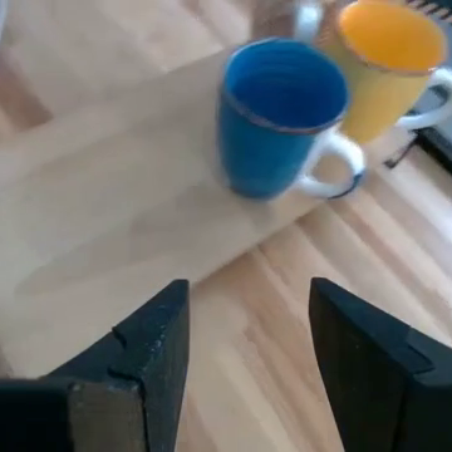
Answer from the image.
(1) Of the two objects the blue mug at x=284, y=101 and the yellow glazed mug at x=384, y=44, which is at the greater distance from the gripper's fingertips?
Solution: The yellow glazed mug
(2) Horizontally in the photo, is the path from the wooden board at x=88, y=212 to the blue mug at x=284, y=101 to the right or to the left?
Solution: Right
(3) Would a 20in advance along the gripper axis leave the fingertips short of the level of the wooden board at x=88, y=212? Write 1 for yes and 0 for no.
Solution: 0
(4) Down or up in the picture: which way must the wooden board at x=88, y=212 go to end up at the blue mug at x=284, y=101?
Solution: Up
